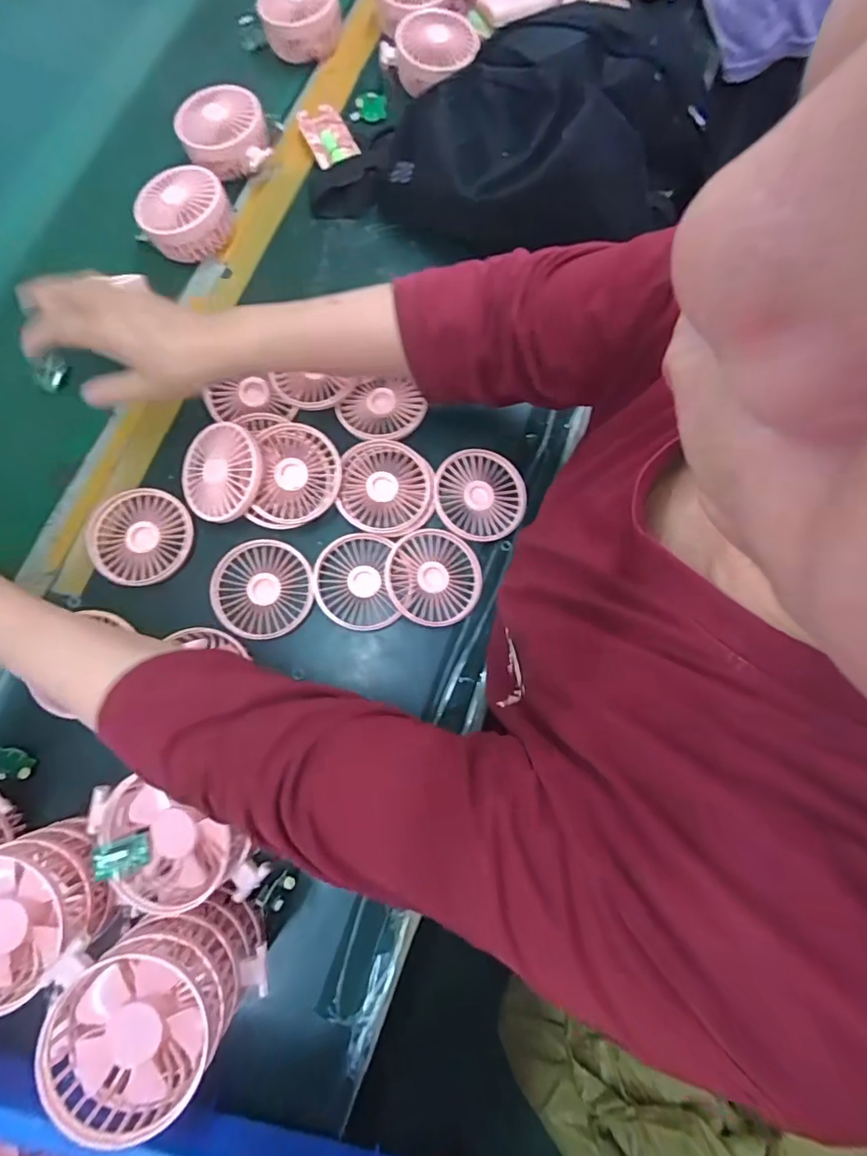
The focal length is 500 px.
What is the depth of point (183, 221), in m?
0.479
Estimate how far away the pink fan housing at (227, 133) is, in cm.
52.7
